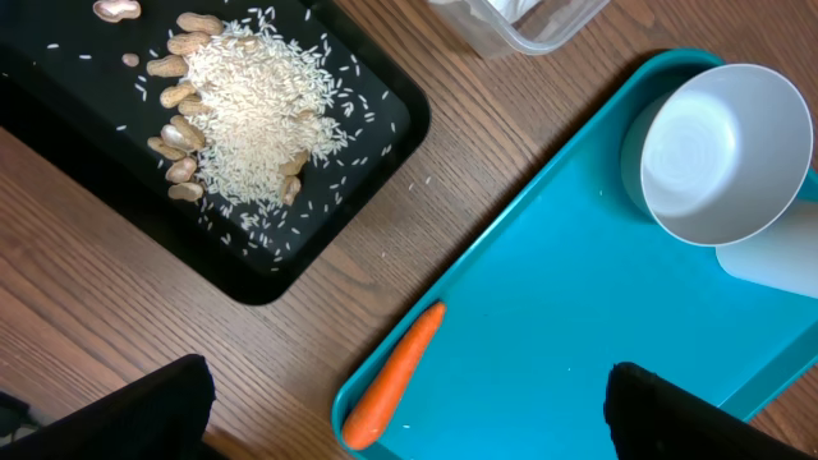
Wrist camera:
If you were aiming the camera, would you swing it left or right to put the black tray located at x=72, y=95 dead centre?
left
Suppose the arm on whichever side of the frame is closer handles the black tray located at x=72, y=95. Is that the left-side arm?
yes
